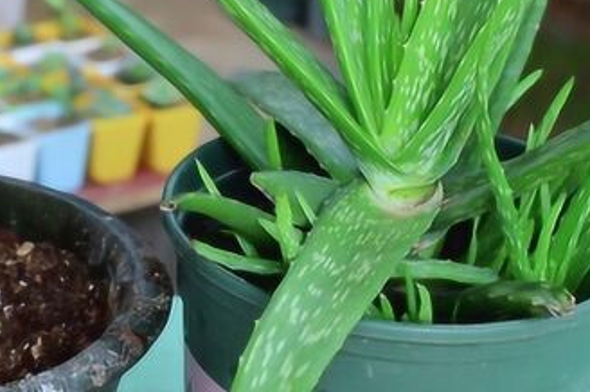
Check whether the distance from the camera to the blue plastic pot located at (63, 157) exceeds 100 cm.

Yep

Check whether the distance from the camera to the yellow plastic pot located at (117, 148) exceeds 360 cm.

Nope

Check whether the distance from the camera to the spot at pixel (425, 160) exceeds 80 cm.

Yep

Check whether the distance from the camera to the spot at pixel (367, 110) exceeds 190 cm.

Nope

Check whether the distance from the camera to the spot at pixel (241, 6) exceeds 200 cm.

Nope

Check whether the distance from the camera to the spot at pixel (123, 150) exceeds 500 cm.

Nope

